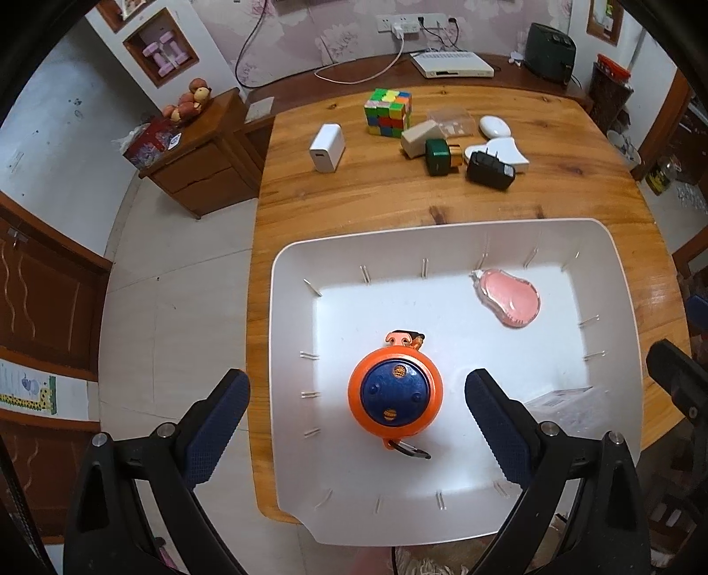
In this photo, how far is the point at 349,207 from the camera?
1.045ft

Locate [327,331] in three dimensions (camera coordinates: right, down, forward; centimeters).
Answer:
(-2.8, 3.5, 27.3)

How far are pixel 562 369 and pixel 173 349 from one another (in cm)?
140.1

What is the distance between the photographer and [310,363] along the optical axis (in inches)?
10.08

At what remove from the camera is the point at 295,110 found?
1.365 ft

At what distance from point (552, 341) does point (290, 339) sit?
0.26 meters

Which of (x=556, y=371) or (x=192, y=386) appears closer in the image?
(x=556, y=371)

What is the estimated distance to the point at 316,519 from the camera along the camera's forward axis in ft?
0.56

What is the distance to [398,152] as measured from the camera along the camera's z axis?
334 mm

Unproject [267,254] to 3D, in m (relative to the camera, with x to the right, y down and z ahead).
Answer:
(-0.107, -0.052, 0.320)

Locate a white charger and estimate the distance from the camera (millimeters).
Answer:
[327, 146], 303 millimeters

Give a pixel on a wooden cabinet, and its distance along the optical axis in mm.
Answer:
[198, 163], 933 mm

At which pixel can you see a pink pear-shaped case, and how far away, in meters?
(509, 299), 0.233 meters

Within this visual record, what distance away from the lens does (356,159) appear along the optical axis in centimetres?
34.3

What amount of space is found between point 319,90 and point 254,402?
1175 mm

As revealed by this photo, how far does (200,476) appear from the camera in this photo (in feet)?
0.20

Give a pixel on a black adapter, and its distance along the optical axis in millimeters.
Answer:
(490,170), 267 millimeters

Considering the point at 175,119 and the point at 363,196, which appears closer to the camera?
the point at 363,196

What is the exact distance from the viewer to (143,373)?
108.6cm

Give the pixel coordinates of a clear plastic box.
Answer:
(567, 408)

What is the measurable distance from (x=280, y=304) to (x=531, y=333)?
9.51 inches

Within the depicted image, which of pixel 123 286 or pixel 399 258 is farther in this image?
pixel 123 286

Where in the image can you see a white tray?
(620, 283)
